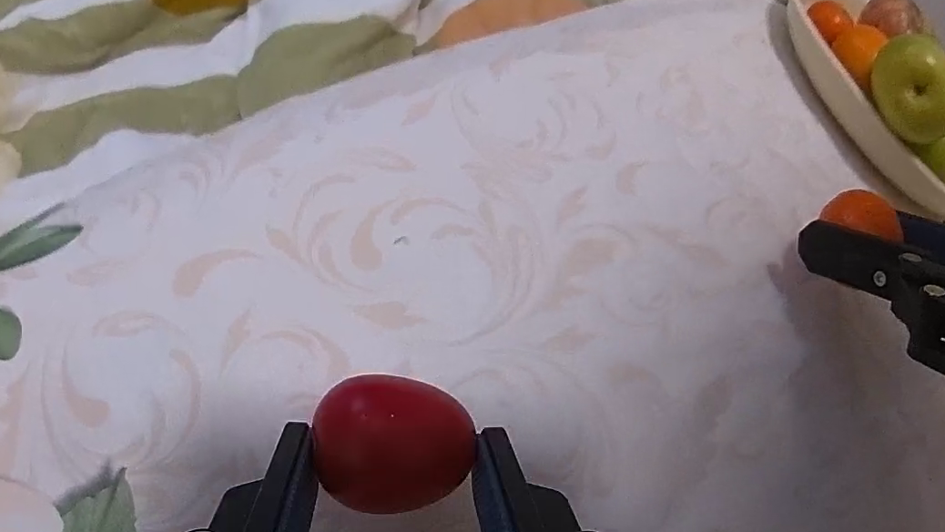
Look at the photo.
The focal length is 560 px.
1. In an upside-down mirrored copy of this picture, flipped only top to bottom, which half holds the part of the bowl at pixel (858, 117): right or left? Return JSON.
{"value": "right"}
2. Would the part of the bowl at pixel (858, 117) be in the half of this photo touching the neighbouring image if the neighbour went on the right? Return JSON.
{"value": "yes"}
